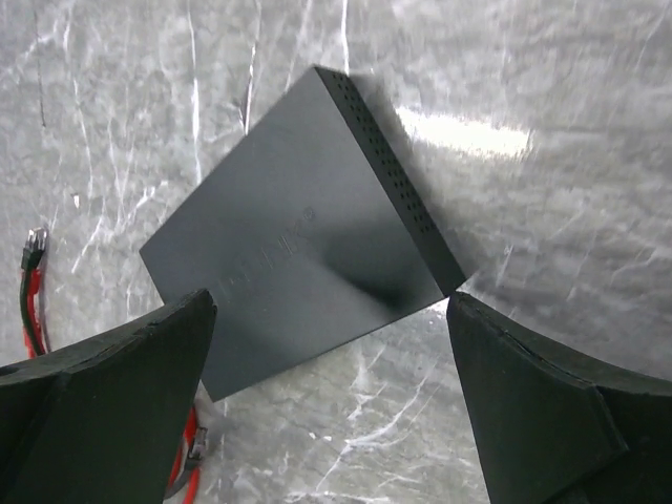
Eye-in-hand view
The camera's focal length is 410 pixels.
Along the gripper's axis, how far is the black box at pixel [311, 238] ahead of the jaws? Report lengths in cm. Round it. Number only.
3
